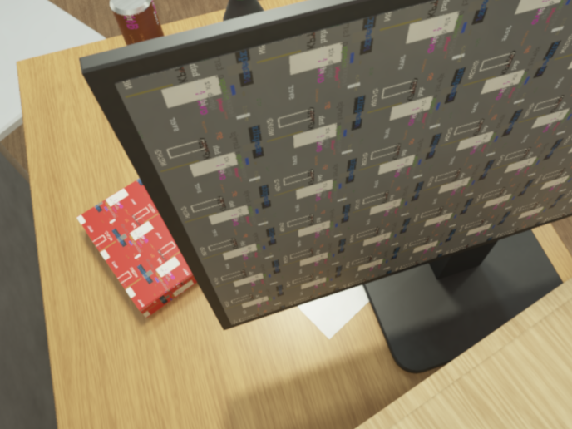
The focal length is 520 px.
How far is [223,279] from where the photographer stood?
380 millimetres

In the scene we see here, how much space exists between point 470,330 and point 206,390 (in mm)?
297

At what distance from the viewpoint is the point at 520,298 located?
586 mm

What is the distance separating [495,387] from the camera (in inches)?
10.52

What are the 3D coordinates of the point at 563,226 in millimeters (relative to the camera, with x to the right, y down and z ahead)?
(880, 38, 1630)

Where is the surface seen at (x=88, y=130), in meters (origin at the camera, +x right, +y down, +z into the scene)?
(-0.276, -0.117, 0.738)

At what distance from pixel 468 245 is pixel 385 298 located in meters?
0.13

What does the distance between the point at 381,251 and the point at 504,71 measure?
0.20 m

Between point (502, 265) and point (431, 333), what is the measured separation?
0.402 ft

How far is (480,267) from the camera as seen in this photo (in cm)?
60.5

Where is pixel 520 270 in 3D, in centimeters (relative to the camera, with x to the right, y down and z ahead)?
(27.5, 6.6, 60.1)

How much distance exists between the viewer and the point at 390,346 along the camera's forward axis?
0.57 m

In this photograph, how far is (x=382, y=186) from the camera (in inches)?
13.10

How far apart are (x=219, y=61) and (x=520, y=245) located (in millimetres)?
524

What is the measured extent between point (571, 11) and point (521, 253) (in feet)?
1.39

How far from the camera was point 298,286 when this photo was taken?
0.44m

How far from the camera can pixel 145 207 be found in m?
0.64

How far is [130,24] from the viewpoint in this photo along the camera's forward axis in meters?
0.67
